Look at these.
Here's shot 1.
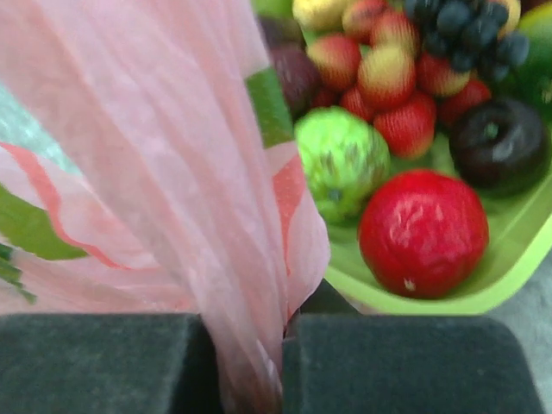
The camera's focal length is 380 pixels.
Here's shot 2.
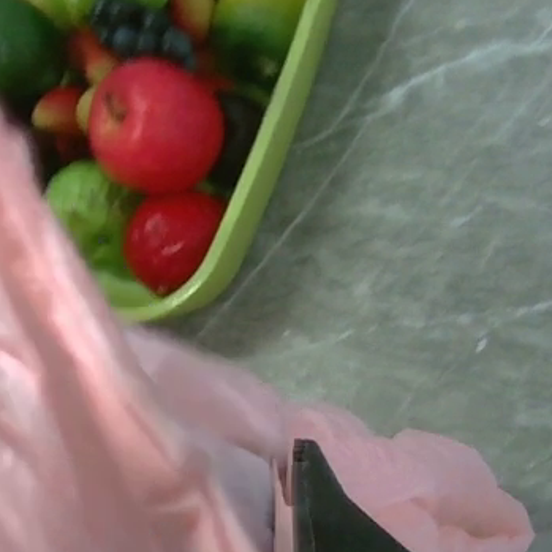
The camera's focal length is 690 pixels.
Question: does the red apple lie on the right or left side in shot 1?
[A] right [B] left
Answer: A

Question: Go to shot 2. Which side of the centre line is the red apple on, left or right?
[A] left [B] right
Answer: A

